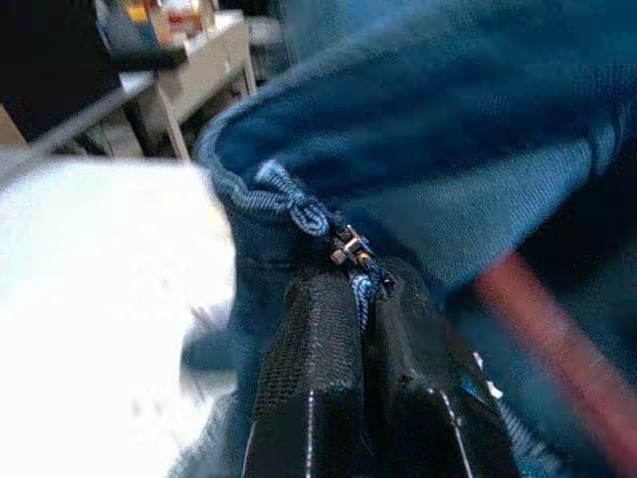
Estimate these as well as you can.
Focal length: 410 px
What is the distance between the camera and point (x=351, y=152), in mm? Estimated at 95 mm.
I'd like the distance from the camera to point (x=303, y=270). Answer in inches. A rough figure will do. It's about 4 in away.
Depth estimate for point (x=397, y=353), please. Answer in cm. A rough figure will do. About 6 cm from the camera.
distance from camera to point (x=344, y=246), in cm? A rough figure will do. Roughly 8 cm from the viewpoint.
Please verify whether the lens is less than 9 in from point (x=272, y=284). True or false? true
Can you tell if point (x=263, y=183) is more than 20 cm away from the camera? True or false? false
